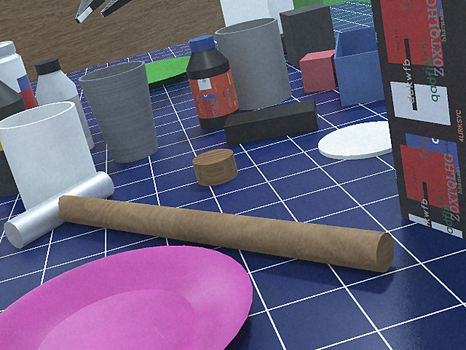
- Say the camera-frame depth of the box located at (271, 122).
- Around 682 mm.
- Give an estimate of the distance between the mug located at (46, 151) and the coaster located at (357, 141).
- It's about 300 mm.
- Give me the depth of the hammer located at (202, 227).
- It's roughly 466 mm from the lens.
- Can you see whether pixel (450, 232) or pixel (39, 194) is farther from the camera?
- It's pixel (39, 194).
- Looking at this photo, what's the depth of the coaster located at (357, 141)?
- Its depth is about 608 mm.
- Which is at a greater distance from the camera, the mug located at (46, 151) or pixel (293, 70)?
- I'd go with pixel (293, 70).
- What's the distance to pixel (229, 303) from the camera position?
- It's roughly 374 mm from the lens.
